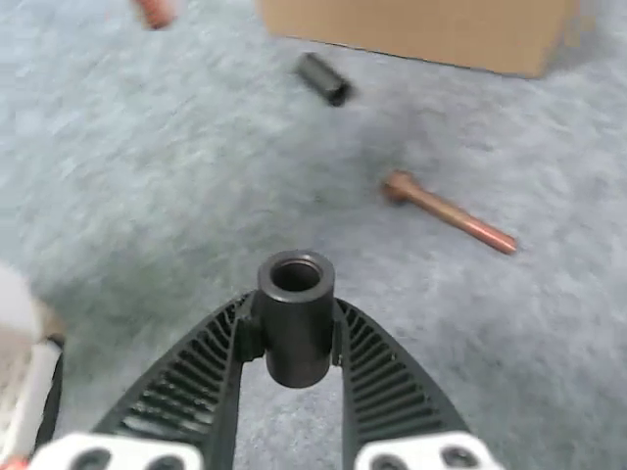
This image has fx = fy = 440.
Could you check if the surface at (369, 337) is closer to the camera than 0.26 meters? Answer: yes
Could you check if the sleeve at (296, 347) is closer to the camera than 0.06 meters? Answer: no
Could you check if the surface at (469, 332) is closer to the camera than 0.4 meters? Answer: yes
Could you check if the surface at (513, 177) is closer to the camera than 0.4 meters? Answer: yes
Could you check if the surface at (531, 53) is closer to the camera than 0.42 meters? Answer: yes
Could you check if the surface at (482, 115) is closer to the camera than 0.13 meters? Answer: no
